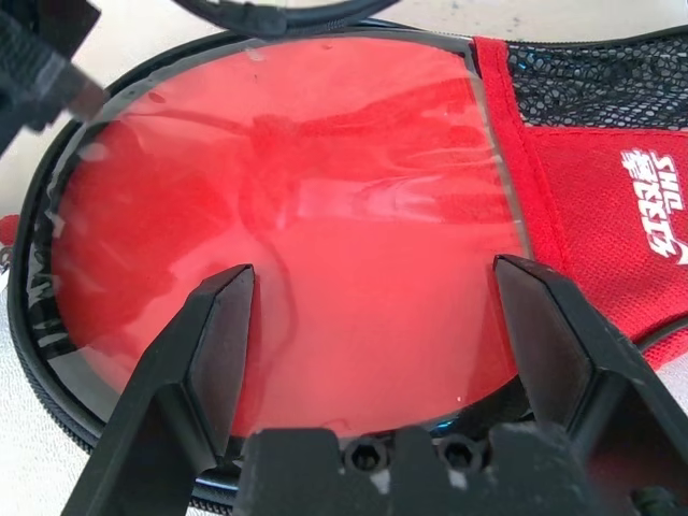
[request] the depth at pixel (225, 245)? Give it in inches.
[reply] The distance between the lens and pixel (225, 245) is 5.3 inches.
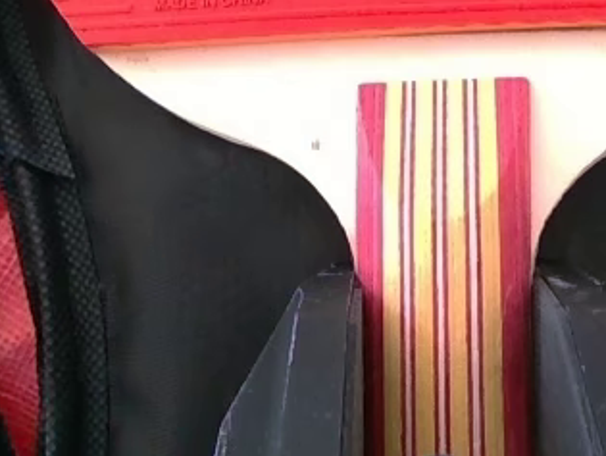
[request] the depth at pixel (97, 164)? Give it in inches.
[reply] The distance between the lens and pixel (97, 164) is 5.5 inches.
